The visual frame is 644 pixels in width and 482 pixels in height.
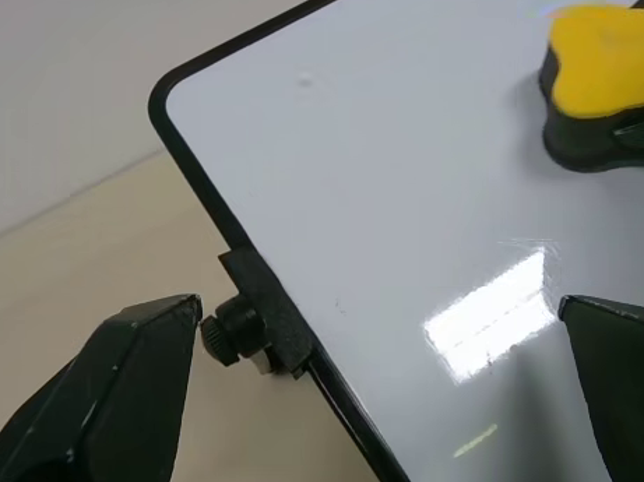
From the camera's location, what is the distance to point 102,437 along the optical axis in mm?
63

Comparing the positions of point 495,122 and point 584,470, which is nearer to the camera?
point 584,470

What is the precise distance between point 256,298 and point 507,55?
9.7 centimetres

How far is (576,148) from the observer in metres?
0.131

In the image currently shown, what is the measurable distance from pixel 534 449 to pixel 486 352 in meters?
0.021

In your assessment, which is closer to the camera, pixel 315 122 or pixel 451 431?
pixel 451 431

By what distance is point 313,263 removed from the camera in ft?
0.422

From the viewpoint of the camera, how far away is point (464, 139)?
14.1cm

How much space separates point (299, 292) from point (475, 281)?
0.131ft

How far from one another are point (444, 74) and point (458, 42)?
0.013m

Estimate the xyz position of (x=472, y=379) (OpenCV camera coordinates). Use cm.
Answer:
(3.1, 2.9, 11.3)

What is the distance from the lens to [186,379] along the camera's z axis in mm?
96

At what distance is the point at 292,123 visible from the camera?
0.147 m

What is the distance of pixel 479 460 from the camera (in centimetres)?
10.5

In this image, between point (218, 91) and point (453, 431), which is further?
point (218, 91)

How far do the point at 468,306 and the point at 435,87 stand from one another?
6.3cm

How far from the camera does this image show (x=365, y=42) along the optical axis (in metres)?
0.159

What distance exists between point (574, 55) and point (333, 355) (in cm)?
9.1

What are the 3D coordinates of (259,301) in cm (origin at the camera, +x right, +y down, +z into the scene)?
(-1.3, 1.3, 11.8)

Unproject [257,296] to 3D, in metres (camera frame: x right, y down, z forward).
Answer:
(-0.014, 0.012, 0.119)

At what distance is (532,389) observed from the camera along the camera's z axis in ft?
0.364
